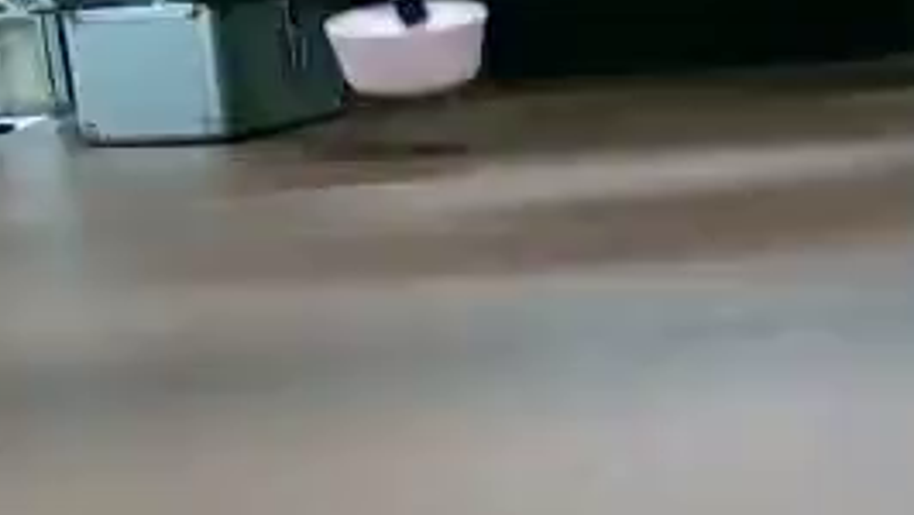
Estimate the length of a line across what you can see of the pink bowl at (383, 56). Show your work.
True span ≈ 10.1 cm
Opposite edges: (336, 55), (483, 42)
Apparent span = sqrt((483 - 336)^2 + (55 - 42)^2) = 148 px
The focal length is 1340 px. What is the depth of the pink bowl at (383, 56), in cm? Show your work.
Distance = focal length * true span / apparent span = 1340 * 10.1 / 148 = 91.4 cm
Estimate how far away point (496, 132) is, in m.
1.144
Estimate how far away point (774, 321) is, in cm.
48.7
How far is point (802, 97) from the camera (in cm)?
126.5
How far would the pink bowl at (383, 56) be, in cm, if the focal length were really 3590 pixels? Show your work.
Distance = focal length * true span / apparent span = 3590 * 10.1 / 148 = 245.0 cm
